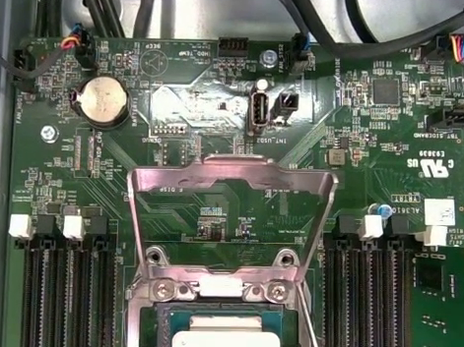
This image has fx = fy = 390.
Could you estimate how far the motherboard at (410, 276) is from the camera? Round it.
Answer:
0.16 m.
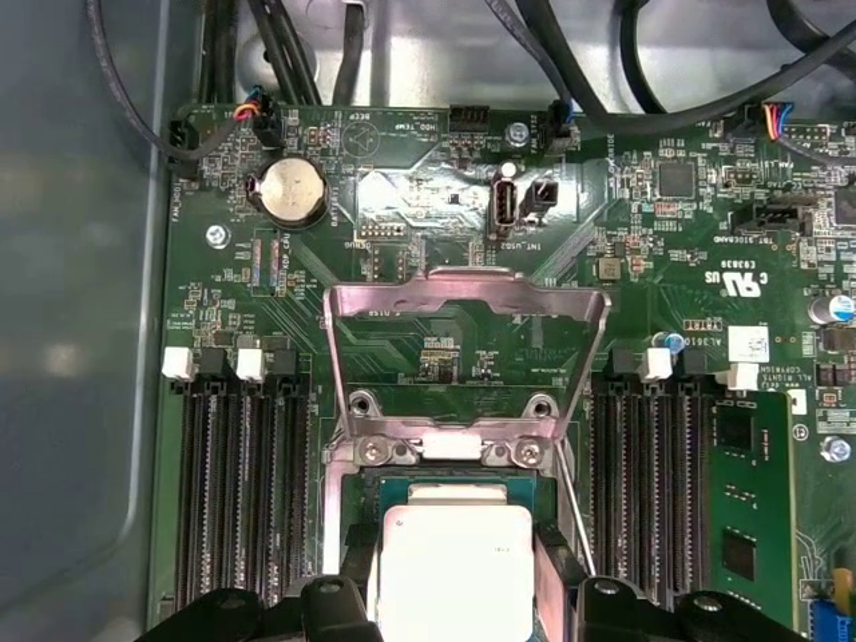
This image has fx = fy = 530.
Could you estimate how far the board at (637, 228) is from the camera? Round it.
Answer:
0.17 m.
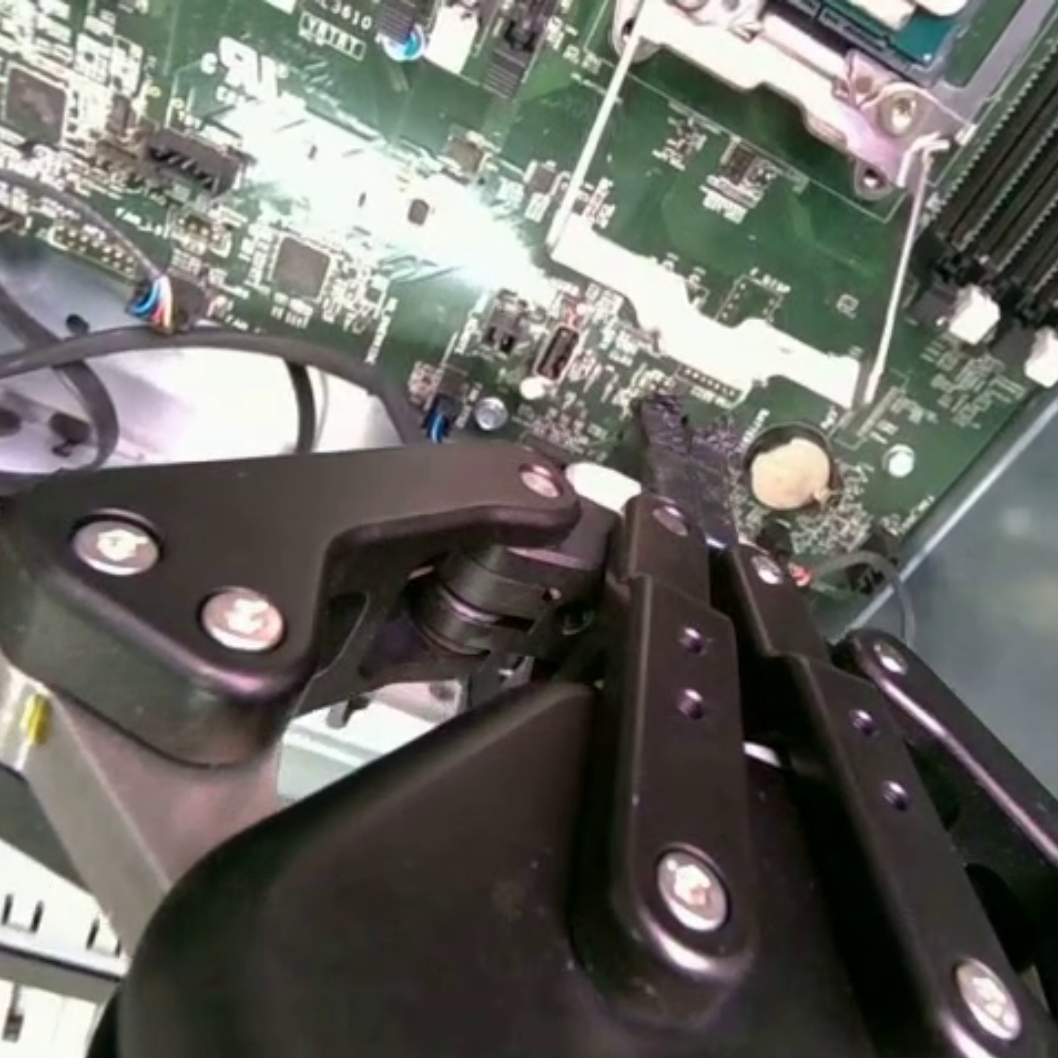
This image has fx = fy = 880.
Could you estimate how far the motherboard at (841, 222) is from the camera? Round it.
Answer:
0.18 m.
